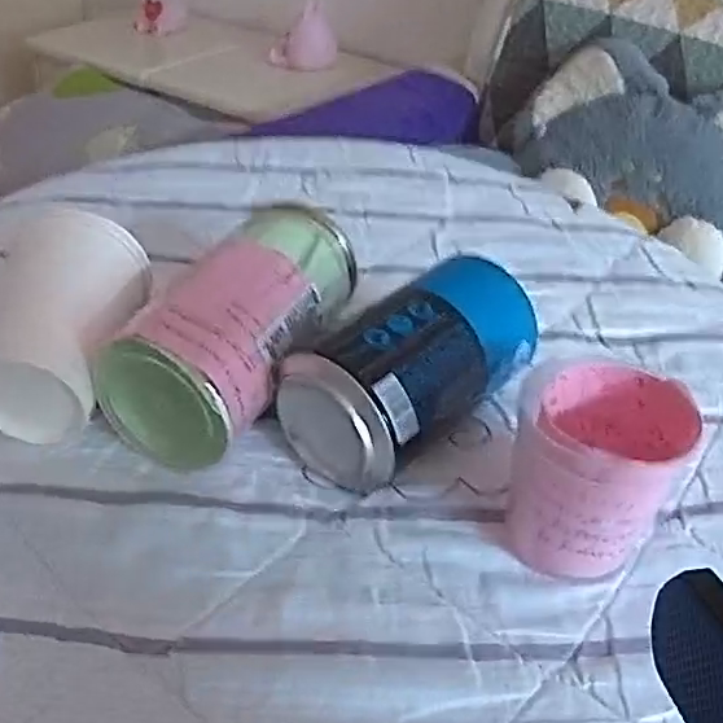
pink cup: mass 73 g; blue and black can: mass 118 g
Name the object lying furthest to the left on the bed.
a white cup

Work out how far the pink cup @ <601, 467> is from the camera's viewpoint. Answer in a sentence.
I'd say 26 centimetres.

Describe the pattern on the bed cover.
It is pale with darker grey stripes running across it.

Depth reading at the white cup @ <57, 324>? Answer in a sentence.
The camera is 33 centimetres from the white cup @ <57, 324>.

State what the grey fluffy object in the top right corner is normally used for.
It is a plush toy, used for cuddling, play or decoration.

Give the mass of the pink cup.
73 g

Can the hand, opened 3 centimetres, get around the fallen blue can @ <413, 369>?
No

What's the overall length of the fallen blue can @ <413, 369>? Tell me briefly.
About 13 centimetres, I think.

